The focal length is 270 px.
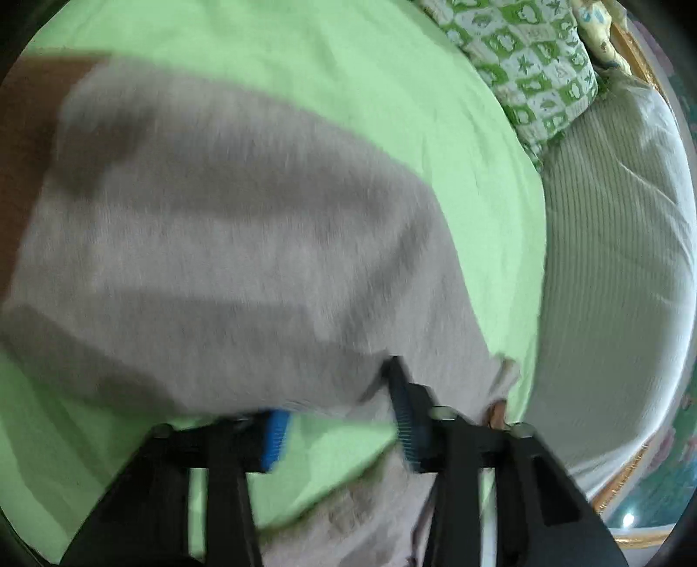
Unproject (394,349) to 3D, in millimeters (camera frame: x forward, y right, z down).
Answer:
(144, 27, 32)

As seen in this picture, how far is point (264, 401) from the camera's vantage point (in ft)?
0.29

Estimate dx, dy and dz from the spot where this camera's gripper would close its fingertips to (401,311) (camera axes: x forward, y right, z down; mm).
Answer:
(14, 32, -24)

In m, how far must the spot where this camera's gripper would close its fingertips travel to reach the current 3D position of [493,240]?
0.21

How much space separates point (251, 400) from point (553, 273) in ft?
1.76

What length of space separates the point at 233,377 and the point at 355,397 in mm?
66

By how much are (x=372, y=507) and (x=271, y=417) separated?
13.9 cm

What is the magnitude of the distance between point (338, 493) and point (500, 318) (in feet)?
0.84

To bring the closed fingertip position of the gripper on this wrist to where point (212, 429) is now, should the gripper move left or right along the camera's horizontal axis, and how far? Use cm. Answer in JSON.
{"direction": "left", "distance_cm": 4.1}

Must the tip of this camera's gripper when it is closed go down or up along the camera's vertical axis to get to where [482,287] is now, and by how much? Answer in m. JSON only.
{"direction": "up", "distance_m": 0.038}

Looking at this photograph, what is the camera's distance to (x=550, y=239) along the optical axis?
372 mm

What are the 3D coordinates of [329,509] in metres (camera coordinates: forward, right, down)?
(0.126, -0.009, 0.135)

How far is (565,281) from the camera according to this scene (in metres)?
0.41

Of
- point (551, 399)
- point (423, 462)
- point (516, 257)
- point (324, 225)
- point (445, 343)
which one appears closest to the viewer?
point (423, 462)

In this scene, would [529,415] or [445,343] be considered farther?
[529,415]

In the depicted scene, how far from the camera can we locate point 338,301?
4.44 inches

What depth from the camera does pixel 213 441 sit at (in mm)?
65

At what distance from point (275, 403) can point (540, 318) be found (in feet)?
1.50

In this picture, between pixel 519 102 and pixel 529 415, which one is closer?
pixel 519 102

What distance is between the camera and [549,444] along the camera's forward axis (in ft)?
1.24

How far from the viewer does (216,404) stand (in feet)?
0.26

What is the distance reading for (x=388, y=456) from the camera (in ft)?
0.53

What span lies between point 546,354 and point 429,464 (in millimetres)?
489

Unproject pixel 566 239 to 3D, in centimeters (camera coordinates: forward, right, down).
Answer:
(36.5, 41.1, -9.5)

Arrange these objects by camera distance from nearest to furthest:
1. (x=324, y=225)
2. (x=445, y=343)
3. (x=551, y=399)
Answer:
(x=324, y=225) → (x=445, y=343) → (x=551, y=399)

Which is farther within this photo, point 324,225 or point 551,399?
point 551,399

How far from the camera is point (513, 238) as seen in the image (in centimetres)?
29.1
